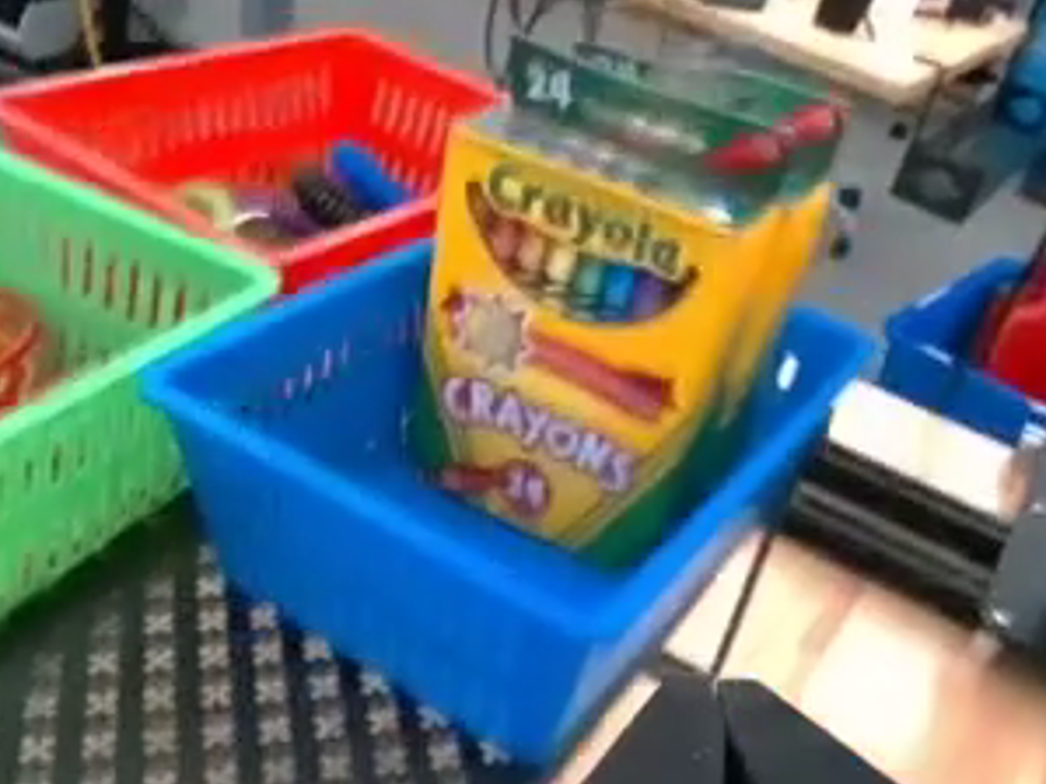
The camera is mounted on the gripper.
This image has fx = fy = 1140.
Q: Quick one: depth of the crayon box seen at [610, 292]?
A) 49.2 centimetres
B) 25.3 centimetres
A: B)
Q: teleop here, will the crayon box seen at [610, 292] fit between the pads at 20 centimetres open?
A) No
B) Yes
A: B)
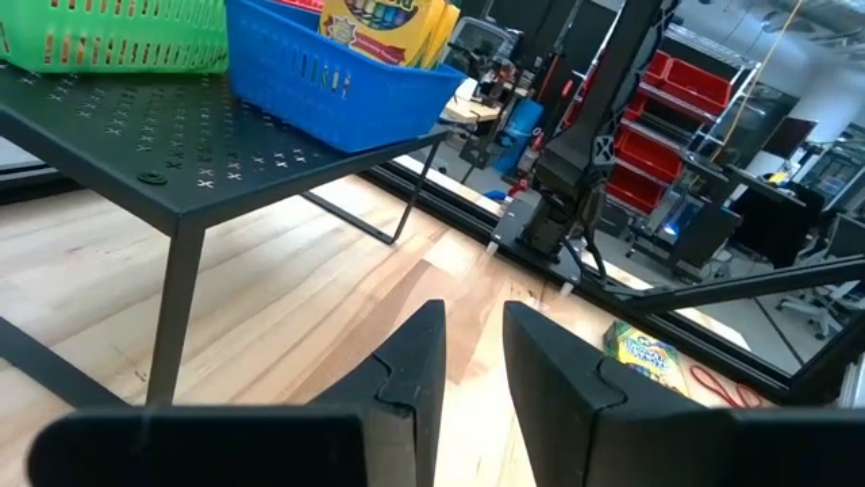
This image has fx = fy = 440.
Q: Quick one: depth of the red basket seen at [692, 85]?
A) 354.1 centimetres
B) 237.8 centimetres
A: A)
Q: teleop here, will the red basket seen at [692, 85] fit between the pads at 40 centimetres open?
A) Yes
B) No
A: A)
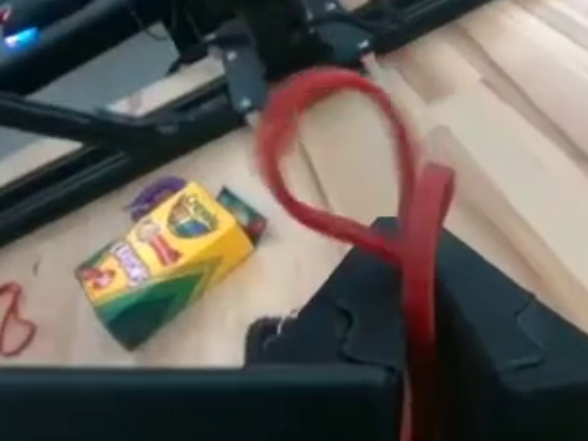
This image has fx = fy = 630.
Q: Quick one: depth of the yellow-and-green crayon box?
A) 38.4 centimetres
B) 17.8 centimetres
C) 8.2 centimetres
D) 3.8 centimetres
A: A)
Q: teleop here, will the yellow-and-green crayon box fit between the pads at 7.5 centimetres open?
A) No
B) Yes
A: A)
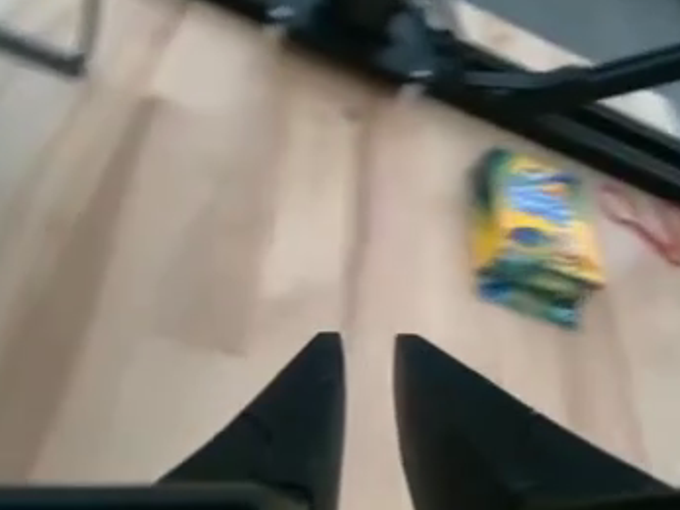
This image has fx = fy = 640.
Q: Quick one: depth of the box seen at [535, 248]?
A) 81.0 centimetres
B) 37.9 centimetres
C) 17.7 centimetres
D) 8.3 centimetres
A: B)
Q: teleop here, will the box seen at [535, 248] fit between the pads at 5.1 centimetres open?
A) Yes
B) No
A: B)
